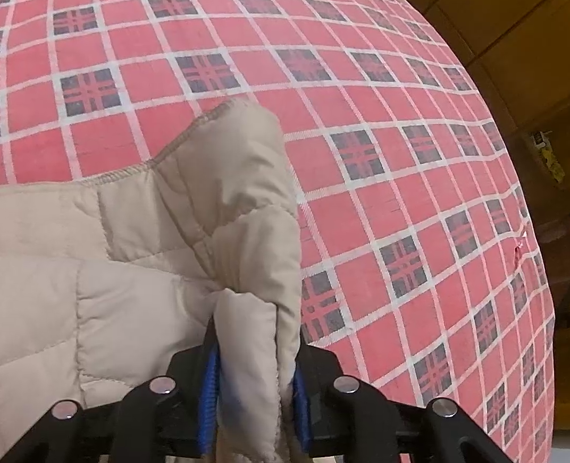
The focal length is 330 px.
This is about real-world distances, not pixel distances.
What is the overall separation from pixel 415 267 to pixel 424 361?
0.079m

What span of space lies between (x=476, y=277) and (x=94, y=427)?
0.332 m

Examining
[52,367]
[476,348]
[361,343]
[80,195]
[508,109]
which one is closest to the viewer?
[52,367]

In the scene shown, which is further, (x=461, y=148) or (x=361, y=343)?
(x=461, y=148)

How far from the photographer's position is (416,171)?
0.292m

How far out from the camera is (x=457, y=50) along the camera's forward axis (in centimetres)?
112.4

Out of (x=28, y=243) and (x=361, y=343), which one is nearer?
(x=28, y=243)

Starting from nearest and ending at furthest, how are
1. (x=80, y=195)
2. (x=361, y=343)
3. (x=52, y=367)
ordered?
(x=52, y=367)
(x=80, y=195)
(x=361, y=343)

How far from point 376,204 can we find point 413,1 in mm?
1534

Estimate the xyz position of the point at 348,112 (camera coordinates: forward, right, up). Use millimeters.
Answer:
(280, 59, 108)

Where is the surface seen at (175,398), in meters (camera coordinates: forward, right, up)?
(0.069, -0.026, -0.042)

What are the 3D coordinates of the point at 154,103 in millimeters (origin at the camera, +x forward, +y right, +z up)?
(212, -94, 95)

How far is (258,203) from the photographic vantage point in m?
0.112

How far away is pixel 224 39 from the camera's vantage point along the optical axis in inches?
10.09

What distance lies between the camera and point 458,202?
1.007ft

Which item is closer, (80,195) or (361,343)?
(80,195)

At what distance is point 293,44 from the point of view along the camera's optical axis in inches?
11.27

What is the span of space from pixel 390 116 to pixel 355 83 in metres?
0.048

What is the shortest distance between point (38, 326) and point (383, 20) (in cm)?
50.8

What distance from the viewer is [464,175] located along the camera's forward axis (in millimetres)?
328

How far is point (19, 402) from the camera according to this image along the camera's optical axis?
0.097m

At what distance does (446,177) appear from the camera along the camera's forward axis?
0.311m

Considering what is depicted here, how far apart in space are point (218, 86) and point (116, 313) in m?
0.189
